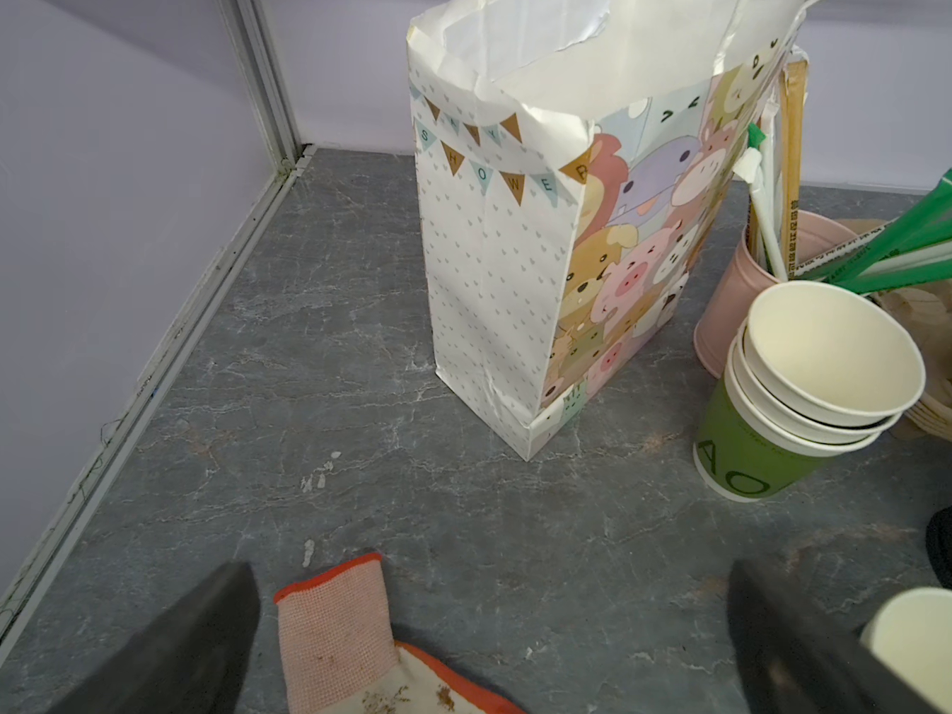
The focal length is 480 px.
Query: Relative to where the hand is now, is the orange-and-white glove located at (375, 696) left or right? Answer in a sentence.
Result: Relative to the gripper, the orange-and-white glove located at (375, 696) is on the left.
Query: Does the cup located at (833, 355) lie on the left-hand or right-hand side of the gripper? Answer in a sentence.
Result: For alignment with the cup located at (833, 355), the direction of travel is right.
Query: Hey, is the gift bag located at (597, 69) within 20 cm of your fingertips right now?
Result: No.
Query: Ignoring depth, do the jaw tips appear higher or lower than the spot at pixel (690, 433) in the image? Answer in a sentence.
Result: In the image, the jaw tips appear lower than the spot at pixel (690, 433).
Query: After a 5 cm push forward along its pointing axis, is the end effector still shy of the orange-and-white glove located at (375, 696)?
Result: Yes.
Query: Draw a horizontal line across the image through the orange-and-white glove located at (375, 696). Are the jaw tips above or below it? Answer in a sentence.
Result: In the image, the jaw tips are above the orange-and-white glove located at (375, 696).
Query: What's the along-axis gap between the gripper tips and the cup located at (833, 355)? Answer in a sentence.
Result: Counting only the direction the gripper points, the cup located at (833, 355) is ahead of the jaw tips by 18.6 cm.
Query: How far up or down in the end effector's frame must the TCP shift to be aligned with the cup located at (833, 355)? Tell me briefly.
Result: Shift 6.0 cm down.
